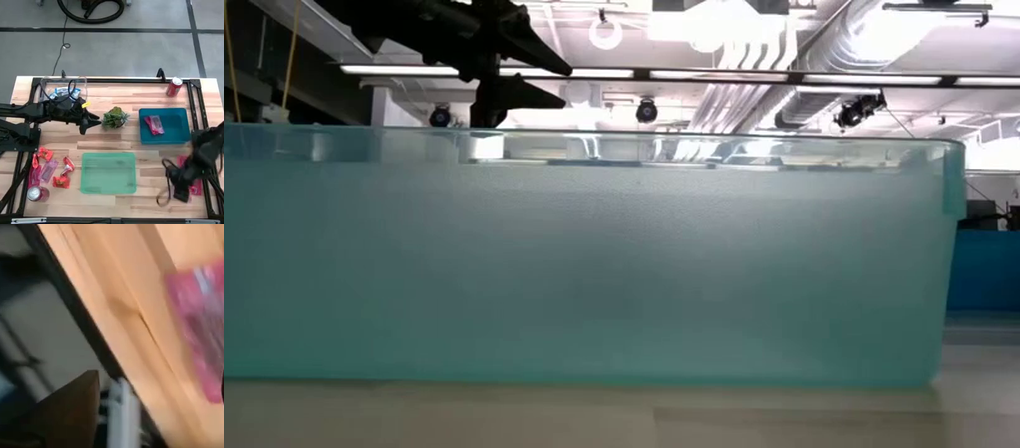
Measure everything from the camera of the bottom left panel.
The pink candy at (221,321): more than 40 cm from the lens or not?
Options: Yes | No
No

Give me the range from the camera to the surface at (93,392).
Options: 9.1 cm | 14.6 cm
9.1 cm

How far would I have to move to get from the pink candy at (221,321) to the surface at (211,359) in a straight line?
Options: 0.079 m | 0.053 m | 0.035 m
0.035 m

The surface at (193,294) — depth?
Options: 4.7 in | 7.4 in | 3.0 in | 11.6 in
7.4 in

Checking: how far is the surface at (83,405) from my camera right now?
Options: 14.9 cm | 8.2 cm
8.2 cm

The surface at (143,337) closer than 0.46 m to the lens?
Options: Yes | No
Yes

